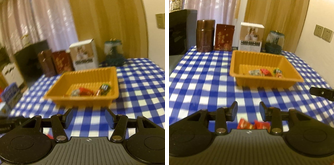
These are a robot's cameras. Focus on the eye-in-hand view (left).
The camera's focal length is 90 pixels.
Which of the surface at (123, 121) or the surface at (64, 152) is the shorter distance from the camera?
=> surface at (64, 152)
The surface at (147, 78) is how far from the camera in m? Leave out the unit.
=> 0.387
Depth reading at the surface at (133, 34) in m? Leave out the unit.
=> 0.532
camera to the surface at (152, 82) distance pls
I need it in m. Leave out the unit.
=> 0.348
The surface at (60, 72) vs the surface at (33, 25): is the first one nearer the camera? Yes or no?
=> Yes
